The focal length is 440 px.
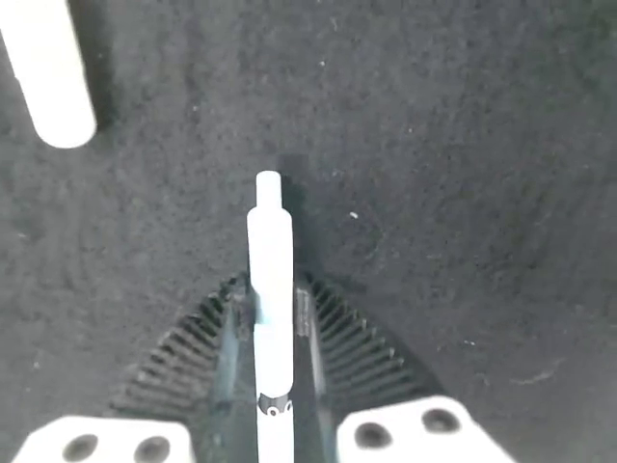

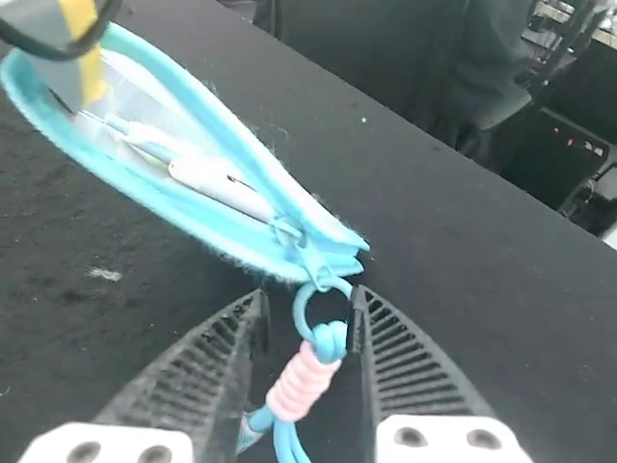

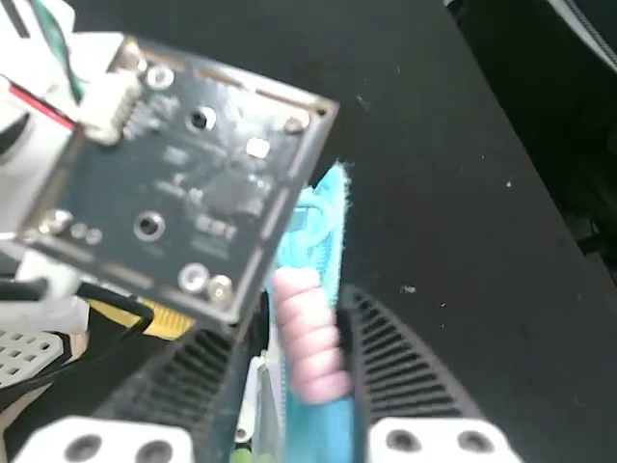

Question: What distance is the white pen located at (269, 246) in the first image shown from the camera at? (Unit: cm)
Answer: 11.2 cm

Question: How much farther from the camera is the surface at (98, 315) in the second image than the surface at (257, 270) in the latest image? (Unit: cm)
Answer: 16.6 cm

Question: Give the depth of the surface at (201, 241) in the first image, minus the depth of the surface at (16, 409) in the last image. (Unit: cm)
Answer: -14.2 cm

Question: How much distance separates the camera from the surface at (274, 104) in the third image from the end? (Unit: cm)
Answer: 10.7 cm

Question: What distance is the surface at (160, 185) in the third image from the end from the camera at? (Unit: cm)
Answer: 11.5 cm

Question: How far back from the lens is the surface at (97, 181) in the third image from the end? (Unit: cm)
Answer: 11.4 cm

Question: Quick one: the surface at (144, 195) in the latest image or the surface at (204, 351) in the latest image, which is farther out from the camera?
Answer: The surface at (204, 351) in the latest image

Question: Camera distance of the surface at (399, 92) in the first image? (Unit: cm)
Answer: 10.7 cm

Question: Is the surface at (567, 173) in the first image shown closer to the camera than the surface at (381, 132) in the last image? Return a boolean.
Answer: True

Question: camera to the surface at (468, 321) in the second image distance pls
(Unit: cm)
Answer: 29.6 cm

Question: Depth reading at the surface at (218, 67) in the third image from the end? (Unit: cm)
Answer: 10.3 cm

